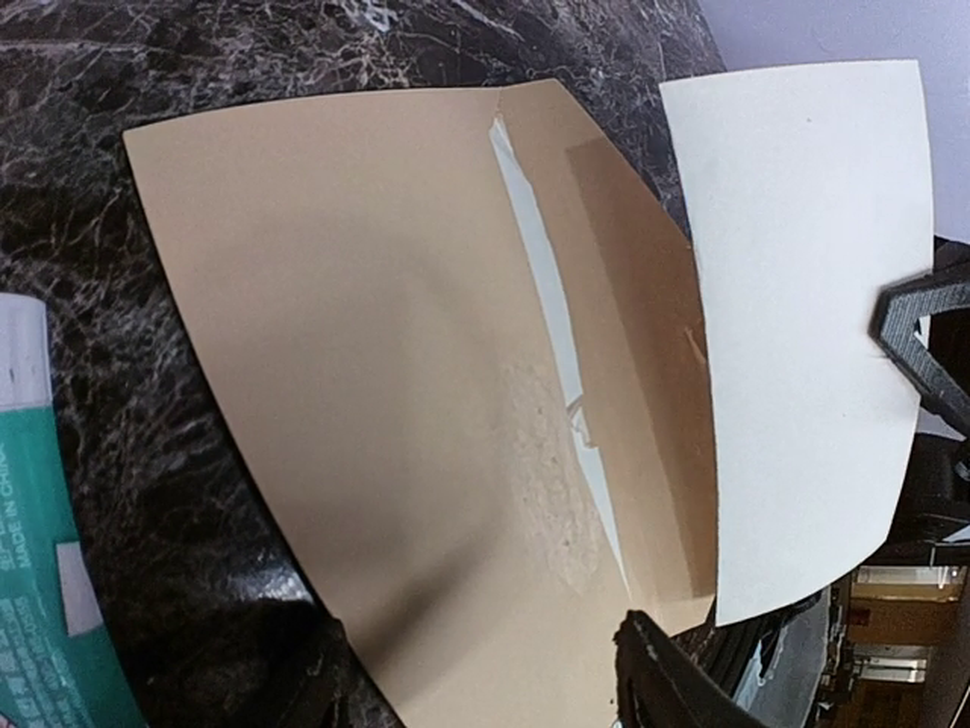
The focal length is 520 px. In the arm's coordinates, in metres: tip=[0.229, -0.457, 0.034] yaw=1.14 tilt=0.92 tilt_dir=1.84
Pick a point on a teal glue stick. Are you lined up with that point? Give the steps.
Teal glue stick: pixel (46, 572)
Spot straight below the gripper: (416, 615)
Error right in the image ≈ -0.074 m
Error up in the image ≈ 0.024 m
Image right, in the arm's axes = (cos(yaw), sin(yaw)) = (cos(1.14), sin(1.14)) = (0.418, 0.909)
Image up, in the arm's axes = (-sin(yaw), cos(yaw)) = (-0.909, 0.418)
Move = error right × image right + error up × image up = -0.074 × (0.418, 0.909) + 0.024 × (-0.909, 0.418) = (-0.053, -0.057) m
Target = tip + move = (0.229, -0.457) + (-0.053, -0.057) = (0.176, -0.514) m
Distance to move = √((-0.053)² + (-0.057)²) = 0.078 m
Lined up (within 0.02 m)? 0.078 ≥ 0.02, so no
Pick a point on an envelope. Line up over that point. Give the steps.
Envelope: pixel (435, 288)
Spot straight below the gripper: (416, 615)
Error right in the image ≈ 0.006 m
Error up in the image ≈ 0.075 m
Image right, in the arm's axes = (cos(yaw), sin(yaw)) = (cos(1.14), sin(1.14)) = (0.418, 0.909)
Image up, in the arm's axes = (-sin(yaw), cos(yaw)) = (-0.909, 0.418)
Move = error right × image right + error up × image up = 0.006 × (0.418, 0.909) + 0.075 × (-0.909, 0.418) = (-0.066, 0.037) m
Target = tip + move = (0.229, -0.457) + (-0.066, 0.037) = (0.163, -0.420) m
Distance to move = √((-0.066)² + 0.037²) = 0.076 m
Lined up to begin with (within 0.02 m)? 0.076 ≥ 0.02, so no
